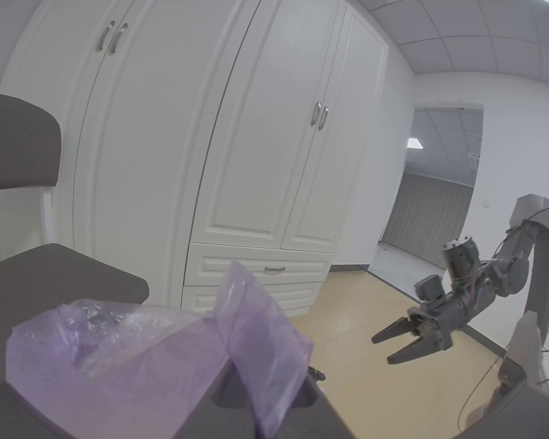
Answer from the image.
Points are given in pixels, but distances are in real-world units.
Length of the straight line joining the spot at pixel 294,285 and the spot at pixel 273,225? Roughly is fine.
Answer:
approx. 38 cm
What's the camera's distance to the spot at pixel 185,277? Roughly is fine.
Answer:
approx. 65 cm
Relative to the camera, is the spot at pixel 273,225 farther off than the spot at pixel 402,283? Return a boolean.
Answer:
false
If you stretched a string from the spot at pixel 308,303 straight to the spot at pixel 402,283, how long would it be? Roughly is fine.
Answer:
approx. 213 cm
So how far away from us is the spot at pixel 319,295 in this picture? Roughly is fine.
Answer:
approx. 145 cm
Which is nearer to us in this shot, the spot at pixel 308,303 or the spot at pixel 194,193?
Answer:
the spot at pixel 194,193
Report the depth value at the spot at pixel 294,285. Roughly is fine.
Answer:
approx. 97 cm
